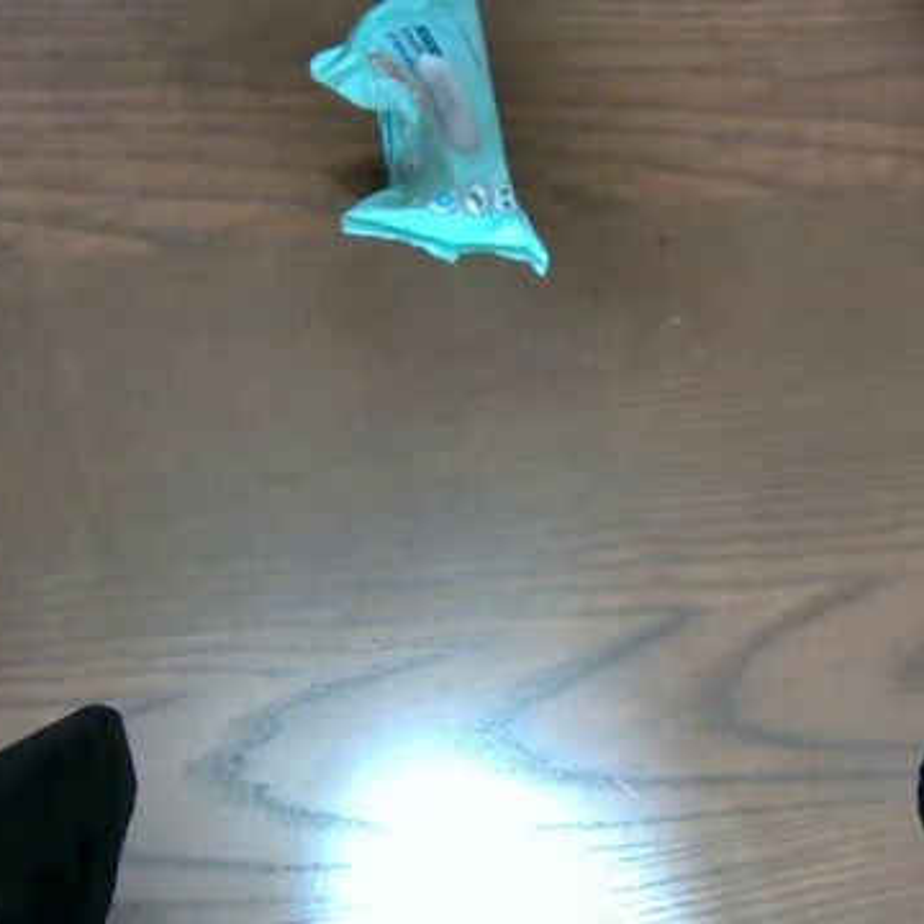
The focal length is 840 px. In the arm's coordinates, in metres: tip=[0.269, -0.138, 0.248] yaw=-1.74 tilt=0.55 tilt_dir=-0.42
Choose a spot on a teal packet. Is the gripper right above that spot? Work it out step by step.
Teal packet: at (409, 68)
Where the gripper would land: (424, 588)
Gap right in the picture ≈ -0.011 m
Gap up in the picture ≈ 0.200 m
Picture right, in the arm's axes = (cos(yaw), sin(yaw)) = (cos(-1.74), sin(-1.74)) = (-0.168, -0.986)
Picture up, in the arm's axes = (-sin(yaw), cos(yaw)) = (0.986, -0.168)
Move = gap right × picture right + gap up × picture up = -0.011 × (-0.168, -0.986) + 0.200 × (0.986, -0.168) = (0.199, -0.023) m
New position = tip + move = (0.269, -0.138) + (0.199, -0.023) = (0.468, -0.161) m
Distance to move = √(0.199² + (-0.023)²) = 0.200 m
Lined up (within 0.02 m)? 0.200 ≥ 0.02, so no
